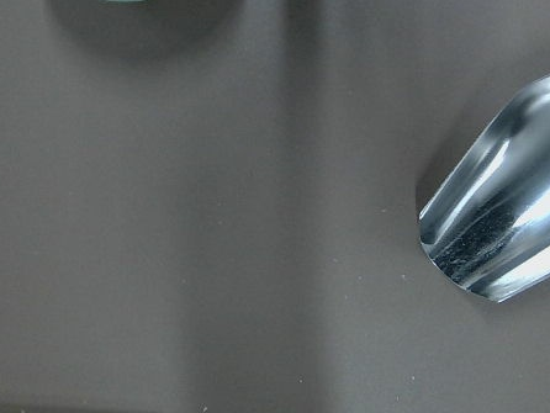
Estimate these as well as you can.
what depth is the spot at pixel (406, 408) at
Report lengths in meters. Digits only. 0.35
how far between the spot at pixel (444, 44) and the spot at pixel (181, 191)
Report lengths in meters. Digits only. 0.19
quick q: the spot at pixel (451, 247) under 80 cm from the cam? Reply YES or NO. YES
